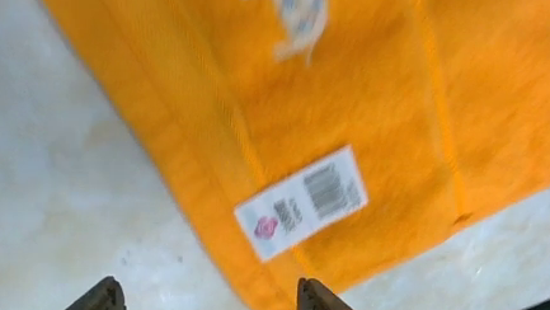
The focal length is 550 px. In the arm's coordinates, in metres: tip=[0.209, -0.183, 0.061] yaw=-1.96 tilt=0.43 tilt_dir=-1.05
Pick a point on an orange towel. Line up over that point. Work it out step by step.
Orange towel: pixel (475, 57)
Going straight down, the gripper lands at: (169, 204)
Error right in the picture ≈ 0.110 m
Error up in the picture ≈ 0.045 m
Picture right, in the arm's axes = (cos(yaw), sin(yaw)) = (cos(-1.96), sin(-1.96)) = (-0.379, -0.925)
Picture up, in the arm's axes = (-sin(yaw), cos(yaw)) = (0.925, -0.379)
Move = error right × picture right + error up × picture up = 0.110 × (-0.379, -0.925) + 0.045 × (0.925, -0.379) = (0.000, -0.119) m
Target = tip + move = (0.209, -0.183) + (0.000, -0.119) = (0.209, -0.302) m
Distance to move = √(0.000² + (-0.119)²) = 0.119 m
Lined up before the move (within 0.02 m)? 0.119 ≥ 0.02, so no
